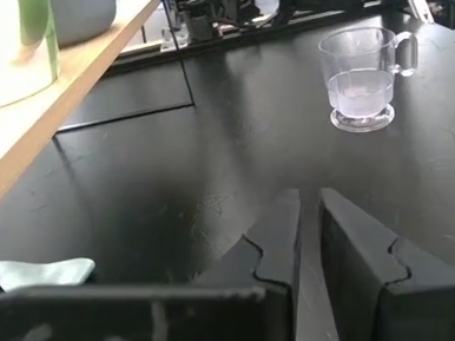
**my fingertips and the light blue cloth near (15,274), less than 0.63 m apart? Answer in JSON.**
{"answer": true}

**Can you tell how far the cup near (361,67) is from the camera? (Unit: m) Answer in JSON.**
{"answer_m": 0.35}

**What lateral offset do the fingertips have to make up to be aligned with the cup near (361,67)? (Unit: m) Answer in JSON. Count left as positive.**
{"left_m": -0.07}

